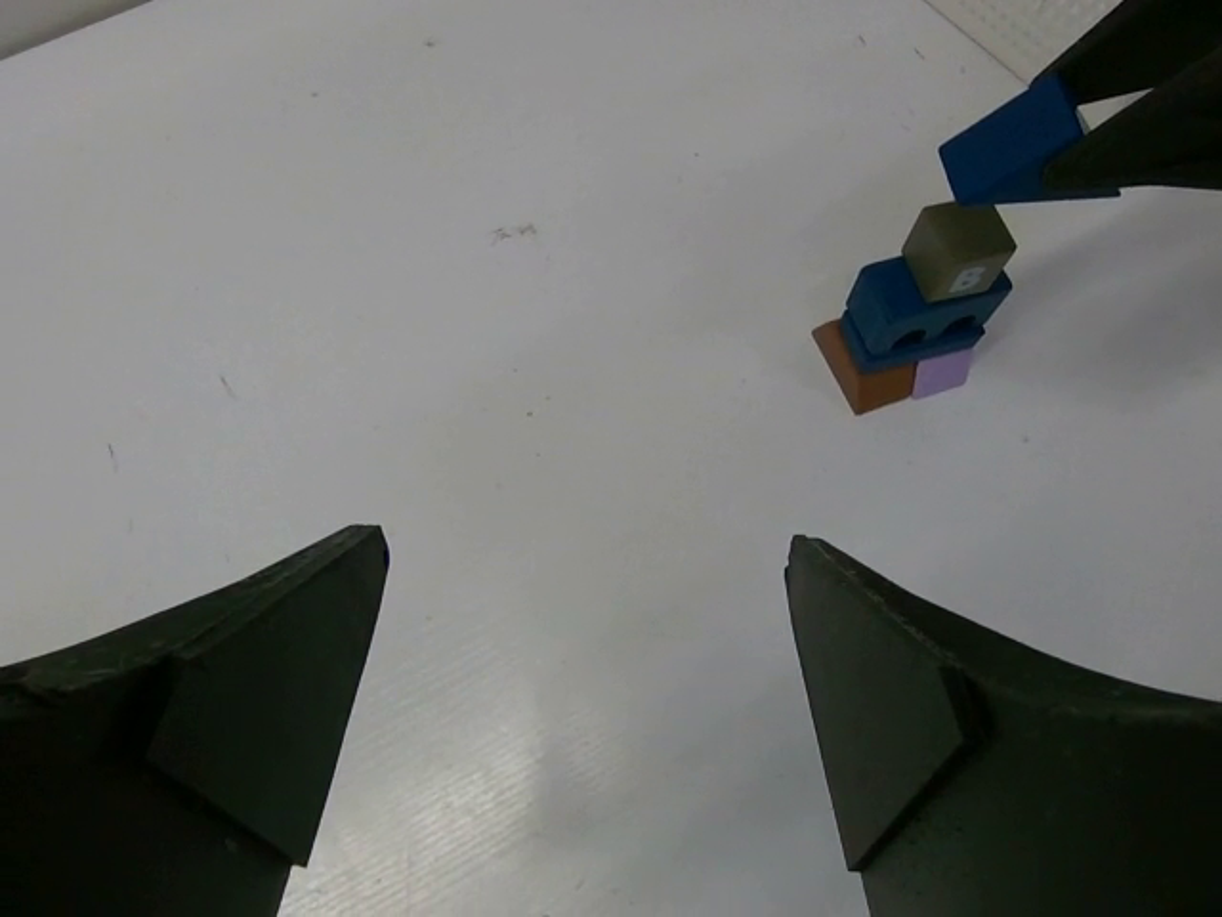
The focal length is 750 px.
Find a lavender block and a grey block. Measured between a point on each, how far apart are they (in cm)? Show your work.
Lavender block: at (940, 373), depth ≈ 36.7 cm
Grey block: at (961, 247), depth ≈ 29.3 cm
Difference across the image ≈ 4.7 cm
Depth difference = 36.7 − 29.3 = 7.4 cm
Total distance = √(difference across the image² + depth difference²) = √(4.7² + 7.4²) = 8.8 cm
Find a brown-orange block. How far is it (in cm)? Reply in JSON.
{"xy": [867, 390], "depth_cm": 36.3}
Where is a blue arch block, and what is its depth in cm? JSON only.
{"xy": [995, 161], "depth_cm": 25.1}
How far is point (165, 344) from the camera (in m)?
0.40
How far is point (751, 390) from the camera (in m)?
0.38
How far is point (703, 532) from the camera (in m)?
0.35
